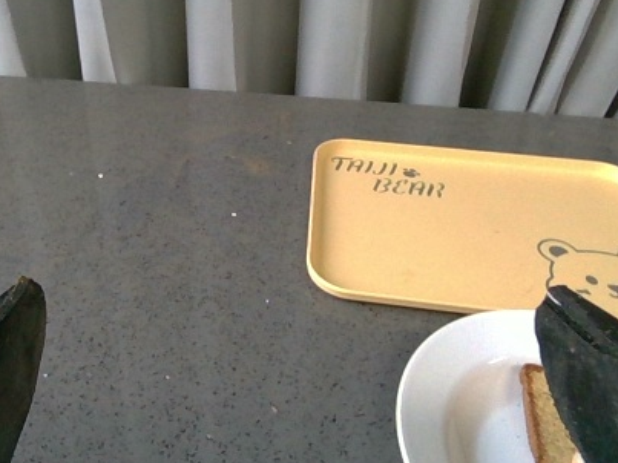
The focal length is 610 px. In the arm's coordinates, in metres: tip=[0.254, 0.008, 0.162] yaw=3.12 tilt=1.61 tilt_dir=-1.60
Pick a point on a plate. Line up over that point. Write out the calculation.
Plate: at (465, 448)
Where the gripper would land: below the picture
Gap right in the picture ≈ 0.131 m
Gap up in the picture ≈ 0.149 m
Picture right, in the arm's axes = (cos(yaw), sin(yaw)) = (cos(3.12), sin(3.12)) = (-1.000, 0.022)
Picture up, in the arm's axes = (-sin(yaw), cos(yaw)) = (-0.022, -1.000)
Move = gap right · picture right + gap up · picture up = 0.131 · (-1.000, 0.022) + 0.149 · (-0.022, -1.000) = (-0.134, -0.146) m
Target = tip + move = (0.254, 0.008) + (-0.134, -0.146) = (0.120, -0.138) m
Length of the move = √((-0.134)² + (-0.146)²) = 0.198 m
Lined up to begin with (within 0.02 m)? 0.198 ≥ 0.02, so no
